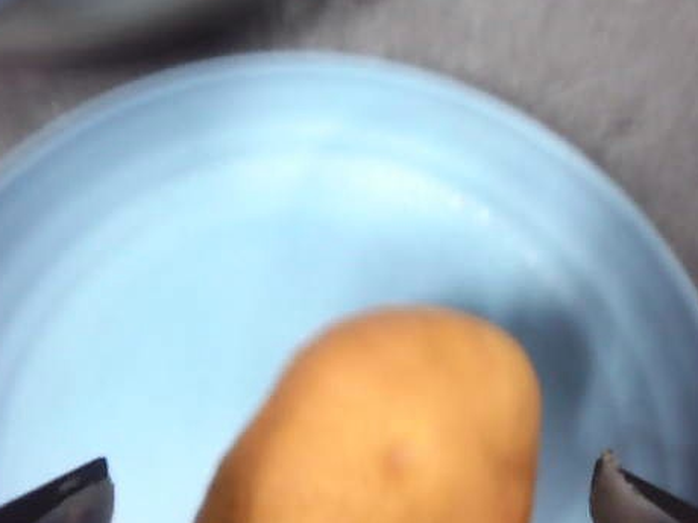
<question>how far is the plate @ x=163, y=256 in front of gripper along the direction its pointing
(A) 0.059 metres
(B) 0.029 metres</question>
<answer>(A)</answer>
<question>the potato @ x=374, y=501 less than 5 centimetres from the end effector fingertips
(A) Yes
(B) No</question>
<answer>(A)</answer>
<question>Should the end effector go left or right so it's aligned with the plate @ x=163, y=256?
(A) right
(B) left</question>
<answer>(B)</answer>
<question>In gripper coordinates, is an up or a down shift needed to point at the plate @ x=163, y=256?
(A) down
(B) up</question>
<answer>(B)</answer>
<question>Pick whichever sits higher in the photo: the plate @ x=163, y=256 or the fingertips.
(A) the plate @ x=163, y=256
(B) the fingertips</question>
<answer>(A)</answer>
